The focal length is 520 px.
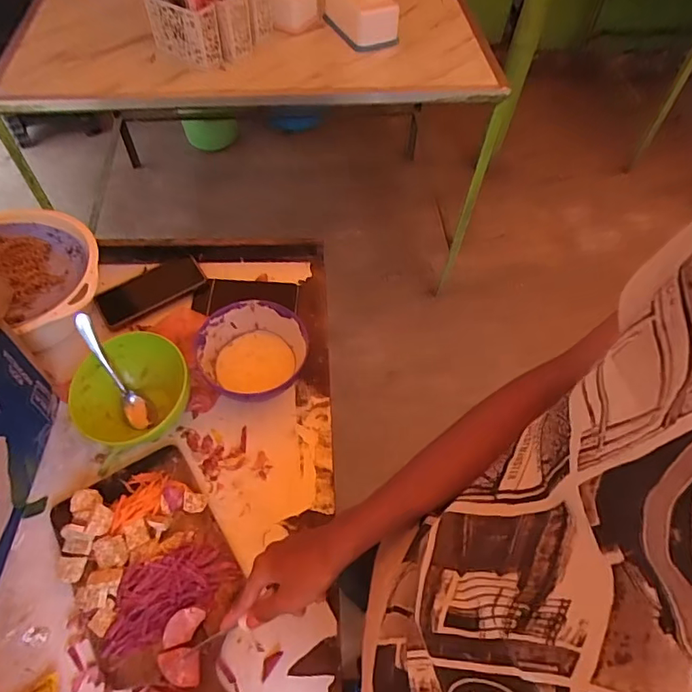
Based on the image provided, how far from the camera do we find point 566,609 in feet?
0.821

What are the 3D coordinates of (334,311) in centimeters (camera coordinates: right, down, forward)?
(-3.6, -11.0, 163.2)

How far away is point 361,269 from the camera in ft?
6.277

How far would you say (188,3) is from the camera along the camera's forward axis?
45.86 inches

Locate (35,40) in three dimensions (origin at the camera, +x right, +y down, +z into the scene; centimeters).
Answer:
(-76.8, -75.5, 128.4)

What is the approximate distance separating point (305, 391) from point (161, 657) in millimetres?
356

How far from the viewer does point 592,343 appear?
0.362 metres

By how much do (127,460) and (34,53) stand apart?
1.206m

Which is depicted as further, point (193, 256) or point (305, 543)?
point (193, 256)

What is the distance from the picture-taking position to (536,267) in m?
1.889

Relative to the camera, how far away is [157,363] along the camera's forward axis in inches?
28.37

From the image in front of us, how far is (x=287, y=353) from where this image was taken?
2.488ft

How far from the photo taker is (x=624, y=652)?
0.211 m

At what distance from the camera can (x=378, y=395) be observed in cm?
156.7

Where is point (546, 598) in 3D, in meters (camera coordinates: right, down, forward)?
(0.102, 0.129, 0.265)

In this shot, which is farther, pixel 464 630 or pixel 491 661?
pixel 464 630

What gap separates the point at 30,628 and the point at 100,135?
2.049 m

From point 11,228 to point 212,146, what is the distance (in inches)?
60.45

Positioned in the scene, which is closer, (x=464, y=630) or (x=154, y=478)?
(x=464, y=630)

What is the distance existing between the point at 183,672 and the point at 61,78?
57.16 inches

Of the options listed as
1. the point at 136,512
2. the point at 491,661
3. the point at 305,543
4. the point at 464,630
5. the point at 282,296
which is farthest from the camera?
the point at 282,296

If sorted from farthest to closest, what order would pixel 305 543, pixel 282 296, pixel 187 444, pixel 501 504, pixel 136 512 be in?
pixel 282 296 > pixel 187 444 > pixel 136 512 > pixel 305 543 > pixel 501 504

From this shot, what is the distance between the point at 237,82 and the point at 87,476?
956 mm
